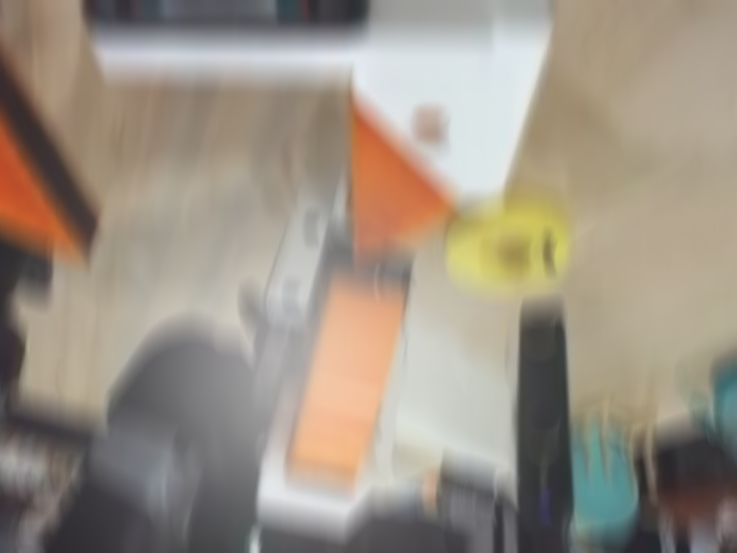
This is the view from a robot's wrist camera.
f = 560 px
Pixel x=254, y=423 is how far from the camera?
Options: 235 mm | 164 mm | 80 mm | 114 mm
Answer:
235 mm
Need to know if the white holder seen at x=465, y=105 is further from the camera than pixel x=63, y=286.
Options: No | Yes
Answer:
No
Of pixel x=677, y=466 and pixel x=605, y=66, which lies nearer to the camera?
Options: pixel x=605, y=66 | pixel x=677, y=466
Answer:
pixel x=605, y=66
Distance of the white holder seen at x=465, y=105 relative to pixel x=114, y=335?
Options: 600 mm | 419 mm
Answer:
600 mm
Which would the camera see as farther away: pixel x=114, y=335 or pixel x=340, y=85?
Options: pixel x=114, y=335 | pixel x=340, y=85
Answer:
pixel x=114, y=335
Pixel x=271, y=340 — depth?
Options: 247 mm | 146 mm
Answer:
247 mm
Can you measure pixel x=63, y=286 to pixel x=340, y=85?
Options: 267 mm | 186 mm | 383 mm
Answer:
383 mm
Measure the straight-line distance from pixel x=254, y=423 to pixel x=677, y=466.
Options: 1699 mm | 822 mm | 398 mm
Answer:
1699 mm
